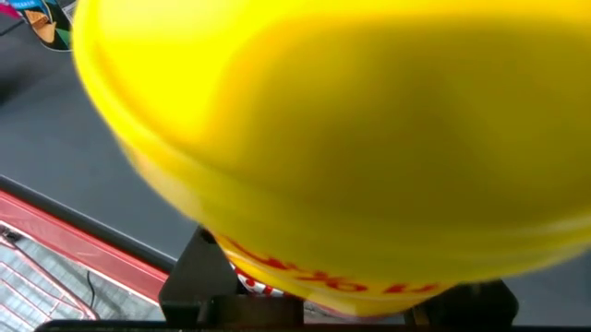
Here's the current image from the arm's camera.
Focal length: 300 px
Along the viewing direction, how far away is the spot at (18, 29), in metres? About 0.344 metres
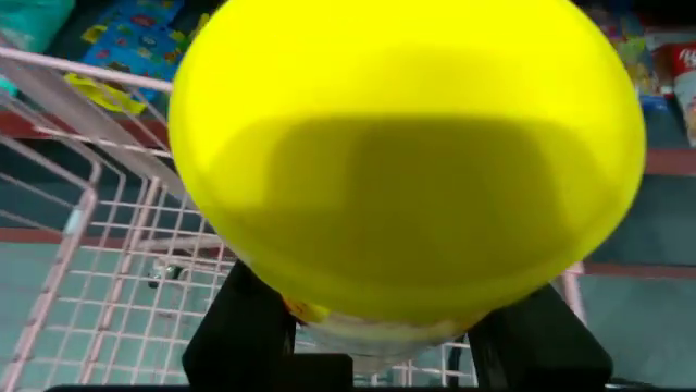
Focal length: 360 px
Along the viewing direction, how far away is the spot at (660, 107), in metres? About 0.491 metres
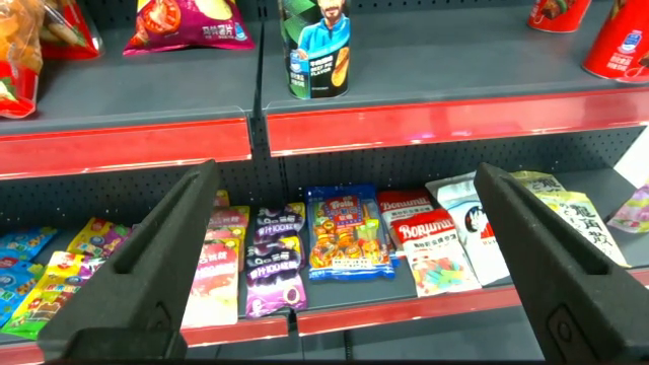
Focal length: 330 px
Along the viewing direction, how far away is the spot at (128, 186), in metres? About 0.719 metres
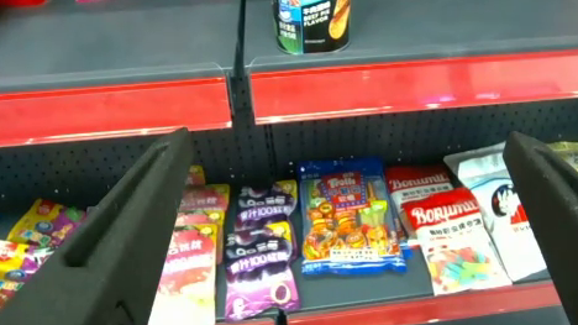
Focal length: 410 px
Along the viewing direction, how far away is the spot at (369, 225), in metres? About 0.660 metres
